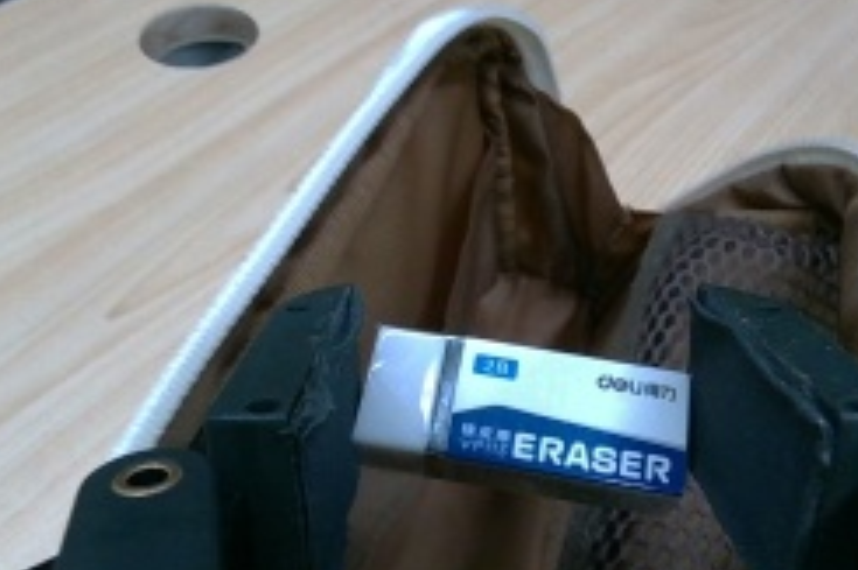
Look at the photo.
1. The eraser located at (x=492, y=410) less wide than 0.9 cm?
No.
2. What's the physical length of the eraser located at (x=492, y=410)? No need to be exact.
The estimated length of the eraser located at (x=492, y=410) is 4 cm.
3. For this image, determine the depth of the eraser located at (x=492, y=410). No need to be exact.
As far as I can tell, the eraser located at (x=492, y=410) is 10 cm from the camera.
